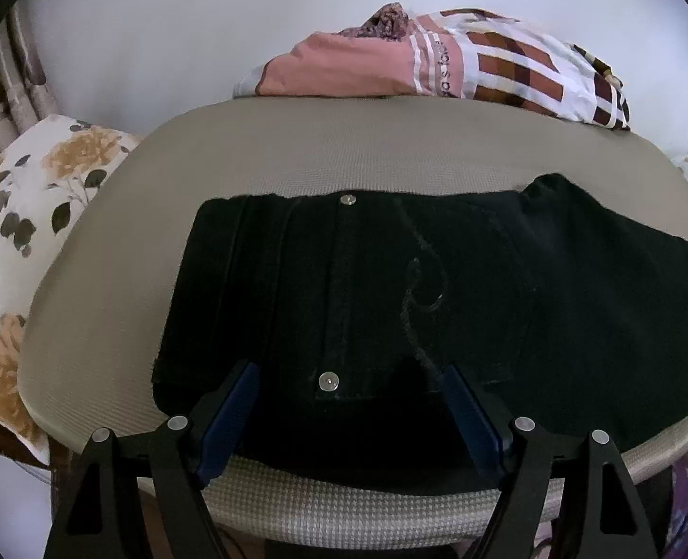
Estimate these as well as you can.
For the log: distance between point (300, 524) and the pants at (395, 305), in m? 0.132 meters
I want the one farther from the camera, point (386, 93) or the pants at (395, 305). point (386, 93)
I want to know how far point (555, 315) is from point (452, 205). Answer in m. 0.097 meters
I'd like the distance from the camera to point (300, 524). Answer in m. 0.113 meters
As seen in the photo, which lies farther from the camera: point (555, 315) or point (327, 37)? point (327, 37)
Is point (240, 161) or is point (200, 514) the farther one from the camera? point (240, 161)
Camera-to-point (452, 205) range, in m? 0.176 meters
